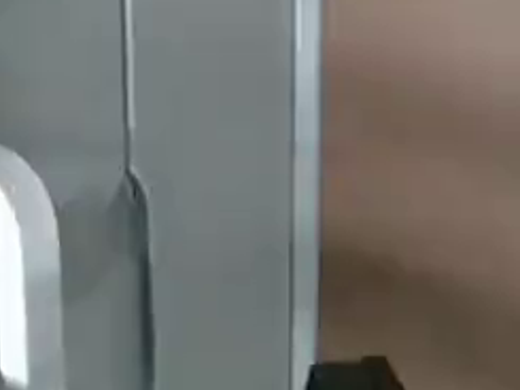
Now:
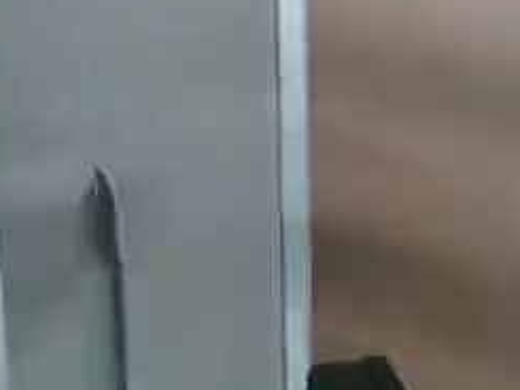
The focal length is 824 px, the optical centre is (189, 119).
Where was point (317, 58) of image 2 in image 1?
[329, 80]
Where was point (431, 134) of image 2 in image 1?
[437, 154]
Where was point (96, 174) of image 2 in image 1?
[128, 177]
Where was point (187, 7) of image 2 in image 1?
[213, 28]
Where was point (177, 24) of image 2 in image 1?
[204, 44]
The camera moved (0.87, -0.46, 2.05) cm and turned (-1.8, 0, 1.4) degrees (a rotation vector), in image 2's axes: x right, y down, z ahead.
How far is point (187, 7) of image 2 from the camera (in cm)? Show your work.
Same point in image 1: (213, 28)
Lens distortion: small
Without the rotation = (213, 28) rotated by (1.8, 0, -1.4) degrees = (211, 1)
Disparity in x = 211 − 187 = 24 px
Pixels from centre = 211 − 189 = 22 px
Depth = (focal length × move right − pixels from centre × move ahead) / disparity = (824 × 0.87 − 22 × 2.05) / 24 = (716.88 − 45.1) / 24 = 671.78 / 24 = 28.0 cm
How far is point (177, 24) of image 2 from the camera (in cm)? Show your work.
Same point in image 1: (204, 44)
Lens distortion: small
Without the rotation = (204, 44) rotated by (1.8, 0, -1.4) degrees = (202, 17)
Disparity in x = 202 − 177 = 25 px
Pixels from centre = 202 − 189 = 13 px
Depth = (focal length × move right − pixels from centre × move ahead) / disparity = (824 × 0.87 − 13 × 2.05) / 25 = (716.88 − 26.65) / 25 = 690.23 / 25 = 27.6 cm
